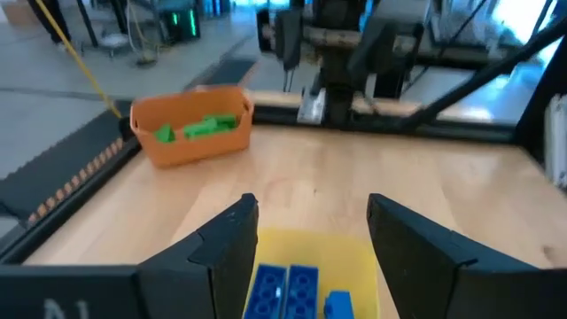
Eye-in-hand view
left/right distance from the fingertips to the yellow bin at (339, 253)
[millimetres]
right 47 mm
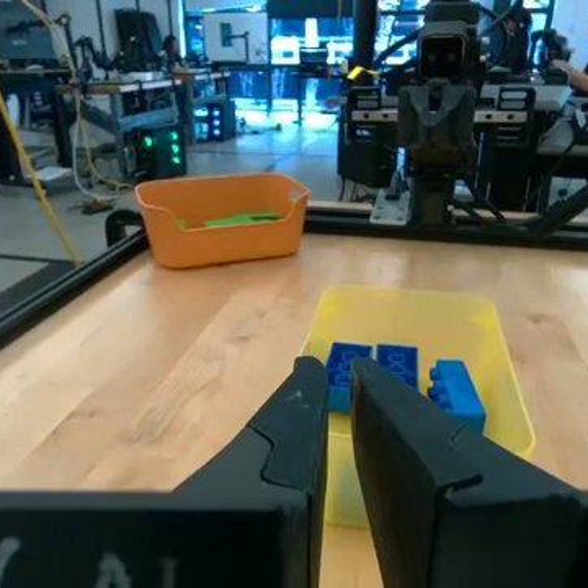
left/right distance from the fingertips to the yellow bin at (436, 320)
[millimetres]
right 102 mm
